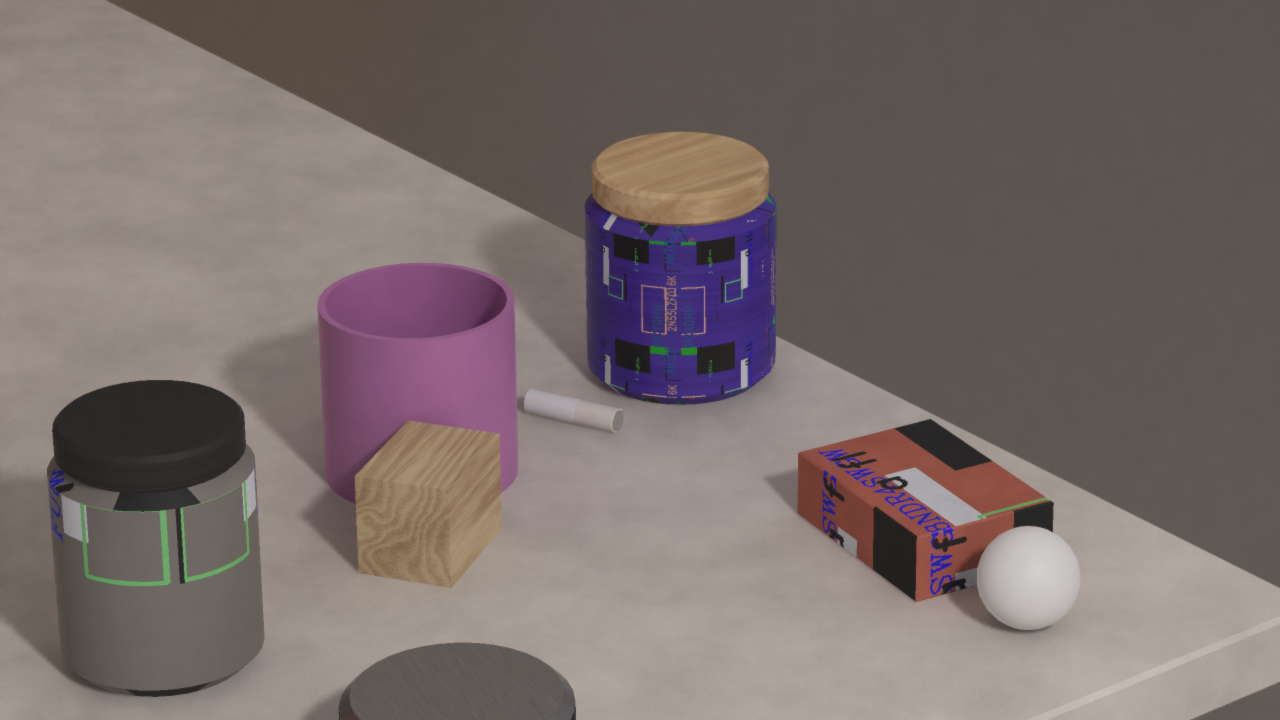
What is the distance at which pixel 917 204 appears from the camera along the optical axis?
152.28 inches

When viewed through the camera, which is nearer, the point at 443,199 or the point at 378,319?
the point at 378,319

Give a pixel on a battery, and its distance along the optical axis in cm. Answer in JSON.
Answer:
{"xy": [573, 410], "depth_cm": 179.1}

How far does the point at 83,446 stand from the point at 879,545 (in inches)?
12.69

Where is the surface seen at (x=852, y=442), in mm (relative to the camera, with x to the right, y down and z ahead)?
(86, 34, 1711)

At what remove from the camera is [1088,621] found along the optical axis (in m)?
1.63

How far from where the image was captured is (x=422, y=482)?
1.65 m

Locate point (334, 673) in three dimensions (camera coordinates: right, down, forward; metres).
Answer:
(-0.116, 0.119, 1.597)

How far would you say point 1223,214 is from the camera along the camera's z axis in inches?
151.12

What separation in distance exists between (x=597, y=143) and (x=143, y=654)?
8.116 feet

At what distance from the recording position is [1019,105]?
161.32 inches

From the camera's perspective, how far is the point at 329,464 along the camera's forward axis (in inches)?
68.45

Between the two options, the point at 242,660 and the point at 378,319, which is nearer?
the point at 242,660

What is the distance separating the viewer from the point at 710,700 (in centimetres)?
157.5

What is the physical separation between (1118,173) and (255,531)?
7.990 feet

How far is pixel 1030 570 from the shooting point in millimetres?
1600

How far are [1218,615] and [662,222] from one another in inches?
11.94
